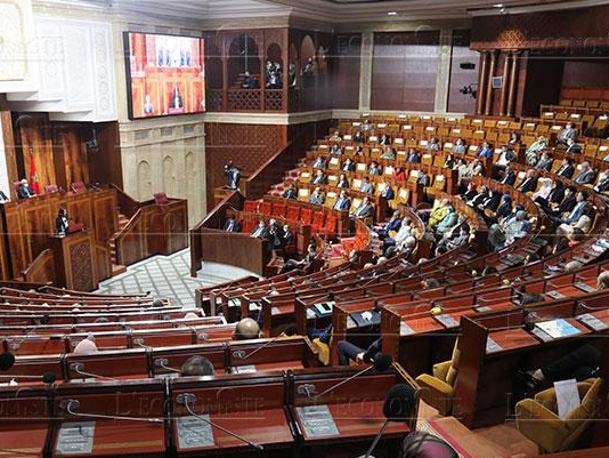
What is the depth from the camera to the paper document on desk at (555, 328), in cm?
385.2
